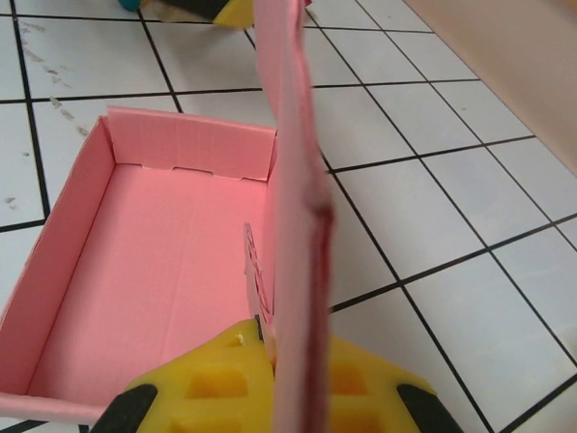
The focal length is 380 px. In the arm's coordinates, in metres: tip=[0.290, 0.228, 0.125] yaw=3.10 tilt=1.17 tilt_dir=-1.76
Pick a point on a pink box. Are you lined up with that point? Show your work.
Pink box: at (146, 263)
Where the gripper would land if lowered straight down: (197, 426)
Gap right in the picture ~ -0.038 m
Gap up in the picture ~ 0.074 m
Picture right, in the arm's axes = (cos(yaw), sin(yaw)) = (cos(3.10), sin(3.10)) = (-0.999, 0.042)
Picture up, in the arm's axes = (-sin(yaw), cos(yaw)) = (-0.042, -0.999)
Move = gap right * picture right + gap up * picture up = -0.038 * (-0.999, 0.042) + 0.074 * (-0.042, -0.999) = (0.035, -0.076) m
Goal = tip + move = (0.290, 0.228) + (0.035, -0.076) = (0.325, 0.152) m
Length of the move = sqrt(0.035**2 + (-0.076)**2) = 0.084 m
Lined up (within 0.02 m)? 0.084 >= 0.02, so no
